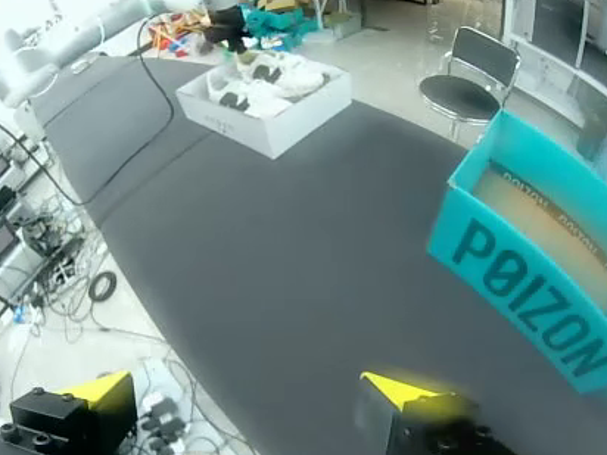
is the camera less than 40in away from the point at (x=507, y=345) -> Yes
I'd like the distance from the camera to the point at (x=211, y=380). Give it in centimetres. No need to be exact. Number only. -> 40
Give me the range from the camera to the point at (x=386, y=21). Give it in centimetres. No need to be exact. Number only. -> 333
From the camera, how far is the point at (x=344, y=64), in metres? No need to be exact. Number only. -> 2.57
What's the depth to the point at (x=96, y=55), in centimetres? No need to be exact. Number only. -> 197
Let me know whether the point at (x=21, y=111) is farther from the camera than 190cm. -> Yes
